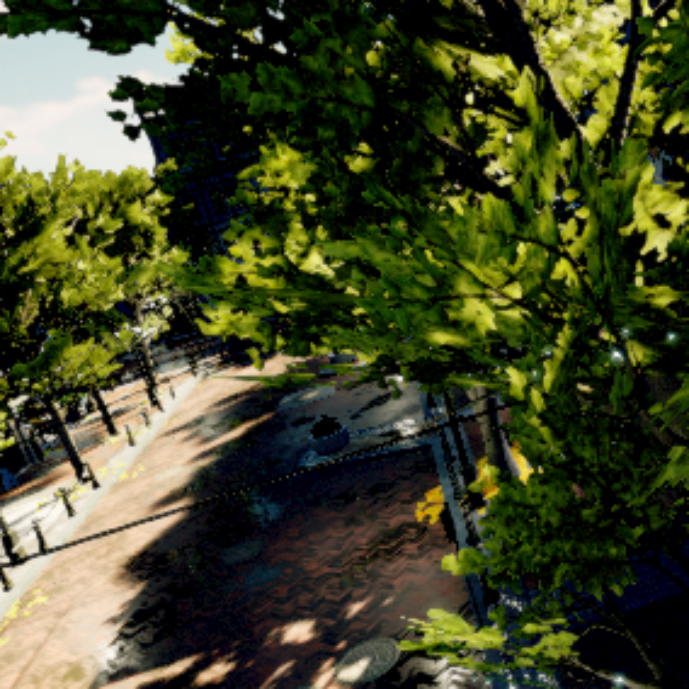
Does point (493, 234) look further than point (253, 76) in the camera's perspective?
No

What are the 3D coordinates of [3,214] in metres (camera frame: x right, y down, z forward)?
(-10.11, -4.02, 25.71)

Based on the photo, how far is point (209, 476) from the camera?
76.3 ft

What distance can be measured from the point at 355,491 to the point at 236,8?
616 inches

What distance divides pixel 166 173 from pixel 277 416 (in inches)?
1028

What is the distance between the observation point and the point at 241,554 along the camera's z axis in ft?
56.5

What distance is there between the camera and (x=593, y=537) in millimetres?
5462

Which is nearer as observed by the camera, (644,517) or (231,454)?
(644,517)

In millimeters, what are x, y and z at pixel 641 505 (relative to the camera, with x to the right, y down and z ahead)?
(2250, 1215, 5588)

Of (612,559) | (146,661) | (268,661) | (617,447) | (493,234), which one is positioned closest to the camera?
(493,234)

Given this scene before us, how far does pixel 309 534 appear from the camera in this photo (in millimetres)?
16970

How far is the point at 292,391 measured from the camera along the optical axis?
30.1 metres

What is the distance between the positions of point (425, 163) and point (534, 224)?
5.67 feet

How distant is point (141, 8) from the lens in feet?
11.1

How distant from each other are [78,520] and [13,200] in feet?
33.1

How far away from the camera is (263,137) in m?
15.6

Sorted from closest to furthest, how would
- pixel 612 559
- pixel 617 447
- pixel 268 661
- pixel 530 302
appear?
pixel 530 302 < pixel 612 559 < pixel 617 447 < pixel 268 661

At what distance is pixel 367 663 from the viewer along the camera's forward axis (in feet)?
38.6

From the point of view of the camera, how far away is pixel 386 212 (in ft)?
12.5

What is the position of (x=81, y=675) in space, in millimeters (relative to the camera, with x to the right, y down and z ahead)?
(-4393, 5725, 14663)

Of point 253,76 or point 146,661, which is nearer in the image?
point 253,76

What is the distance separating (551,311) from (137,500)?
21.4m

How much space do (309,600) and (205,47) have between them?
39.7 feet
